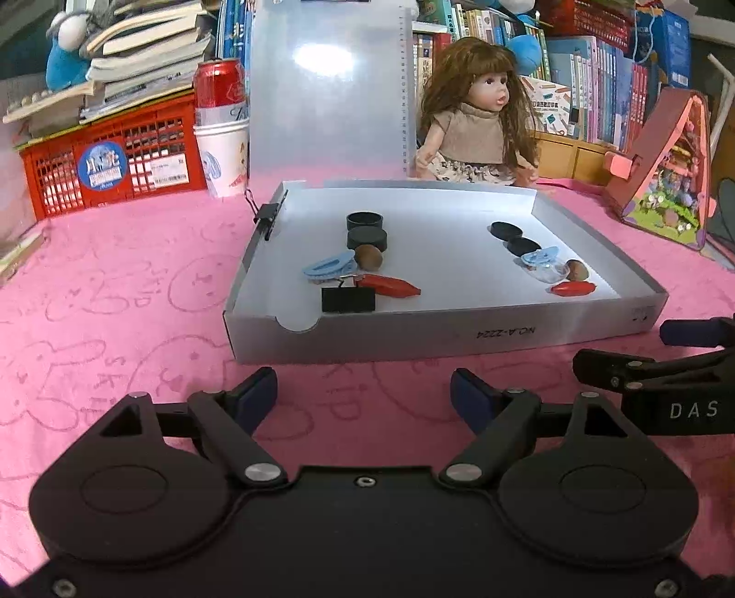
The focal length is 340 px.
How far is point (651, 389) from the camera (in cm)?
9.8
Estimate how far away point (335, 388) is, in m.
0.167
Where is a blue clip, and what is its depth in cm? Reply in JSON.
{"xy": [326, 268], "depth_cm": 24.0}
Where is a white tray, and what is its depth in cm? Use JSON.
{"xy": [460, 336], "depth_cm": 17.6}
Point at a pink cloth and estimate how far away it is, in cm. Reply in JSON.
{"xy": [115, 295], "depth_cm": 22.4}
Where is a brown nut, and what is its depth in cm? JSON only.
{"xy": [369, 256], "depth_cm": 25.2}
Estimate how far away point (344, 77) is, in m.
0.401
